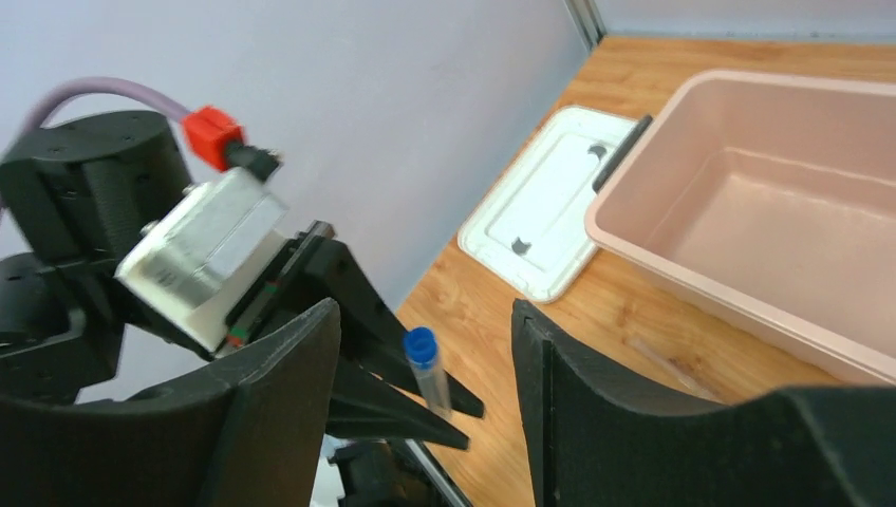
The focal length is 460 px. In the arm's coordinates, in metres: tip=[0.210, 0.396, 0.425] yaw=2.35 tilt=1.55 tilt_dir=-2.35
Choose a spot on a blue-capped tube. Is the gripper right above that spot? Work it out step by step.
Blue-capped tube: at (421, 345)
Where the gripper would land: (685, 504)
Gap right in the image ~ -0.026 m
Gap up in the image ~ 0.009 m
Image right, in the arm's axes = (cos(yaw), sin(yaw)) = (cos(2.35), sin(2.35)) = (-0.703, 0.711)
Image up, in the arm's axes = (-sin(yaw), cos(yaw)) = (-0.711, -0.703)
Move = gap right * image right + gap up * image up = -0.026 * (-0.703, 0.711) + 0.009 * (-0.711, -0.703) = (0.012, -0.025) m
Goal = tip + move = (0.210, 0.396) + (0.012, -0.025) = (0.222, 0.371) m
Distance to move = sqrt(0.012**2 + (-0.025)**2) = 0.028 m
Lined up (within 0.02 m)? 0.028 >= 0.02, so no
